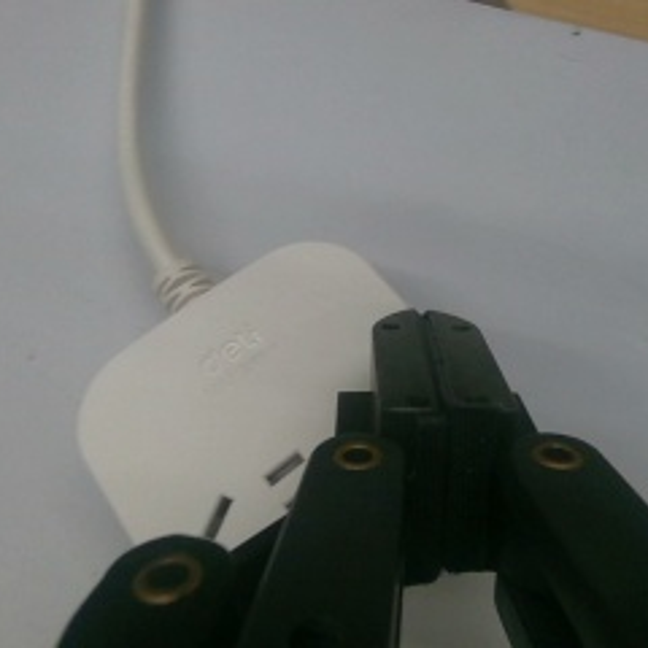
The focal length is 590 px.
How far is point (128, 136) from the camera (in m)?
0.16
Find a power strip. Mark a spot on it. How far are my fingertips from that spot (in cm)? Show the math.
Where the fingertips would meet: pixel (402, 358), depth ~ 11.2 cm
Power strip: pixel (214, 392), depth ~ 11.5 cm
Ahead = object depth - fingertip depth = 11.5 - 11.2 = 0.3 cm
Right of the fingertips ~ -3.6 cm
Down from the fingertips ~ 0.7 cm
Straight-line distance = sqrt(ahead**2 + right**2 + down**2) = sqrt(0.3**2 + (-3.6)**2 + 0.7**2) = 3.7 cm
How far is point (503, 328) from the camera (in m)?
0.15
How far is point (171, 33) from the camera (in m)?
0.20
